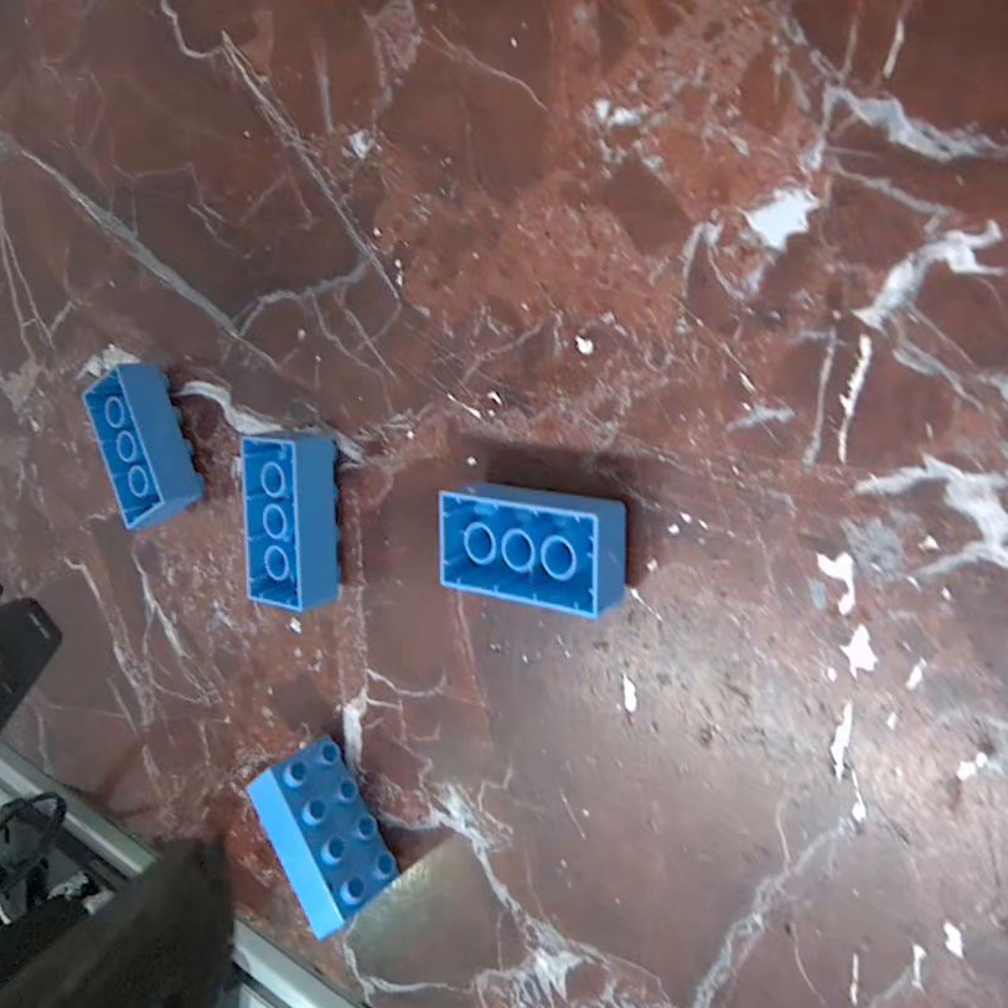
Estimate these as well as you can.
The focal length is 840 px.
Horizontally in the image, is the blue lego at (x=151, y=466) on the left or the right of the blue brick at (x=523, y=543)? Answer: left
Is the blue brick at (x=523, y=543) too wide for the robot's fingers, which open to 6.9 cm? Yes or no? Answer: no
